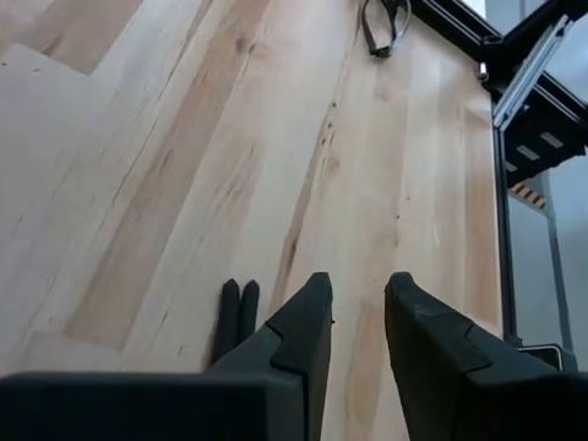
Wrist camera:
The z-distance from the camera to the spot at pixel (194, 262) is 262mm.
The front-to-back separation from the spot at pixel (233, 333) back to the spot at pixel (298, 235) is 55mm.
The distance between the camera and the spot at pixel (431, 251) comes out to 366mm.
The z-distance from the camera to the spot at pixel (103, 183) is 255mm.
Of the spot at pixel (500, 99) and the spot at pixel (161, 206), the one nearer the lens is the spot at pixel (161, 206).
